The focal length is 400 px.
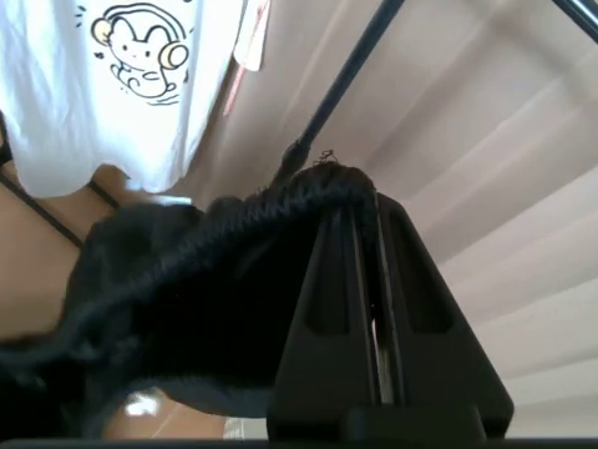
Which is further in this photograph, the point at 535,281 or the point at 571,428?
the point at 571,428

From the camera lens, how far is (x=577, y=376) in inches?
36.50

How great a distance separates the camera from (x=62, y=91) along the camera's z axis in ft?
2.407

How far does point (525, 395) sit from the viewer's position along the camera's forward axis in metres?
1.093

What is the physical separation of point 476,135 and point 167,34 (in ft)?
1.846

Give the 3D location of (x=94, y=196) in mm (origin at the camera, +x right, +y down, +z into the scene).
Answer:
(-655, -90, 1356)

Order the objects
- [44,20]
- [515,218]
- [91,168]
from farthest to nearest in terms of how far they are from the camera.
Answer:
[91,168]
[515,218]
[44,20]

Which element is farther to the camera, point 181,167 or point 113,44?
point 181,167

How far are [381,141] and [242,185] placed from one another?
0.481 metres

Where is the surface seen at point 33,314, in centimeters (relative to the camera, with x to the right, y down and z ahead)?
(-70.7, 24.1, 113.4)

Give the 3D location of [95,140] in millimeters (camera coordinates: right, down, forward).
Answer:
(-457, -190, 950)

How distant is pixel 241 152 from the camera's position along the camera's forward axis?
1070 millimetres

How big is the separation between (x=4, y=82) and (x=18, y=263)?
72.4 cm

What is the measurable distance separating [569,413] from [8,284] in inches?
61.08

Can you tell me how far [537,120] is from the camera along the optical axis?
62.1cm

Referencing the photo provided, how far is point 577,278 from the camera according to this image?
759 mm

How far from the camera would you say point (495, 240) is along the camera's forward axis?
81.8 centimetres

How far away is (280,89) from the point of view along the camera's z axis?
873mm

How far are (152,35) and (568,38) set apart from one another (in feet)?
2.112

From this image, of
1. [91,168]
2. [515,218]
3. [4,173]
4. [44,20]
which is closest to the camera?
[44,20]

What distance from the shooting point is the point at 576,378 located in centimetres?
93.3

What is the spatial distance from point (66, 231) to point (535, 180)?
1.270 metres

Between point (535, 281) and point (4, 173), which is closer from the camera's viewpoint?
point (535, 281)
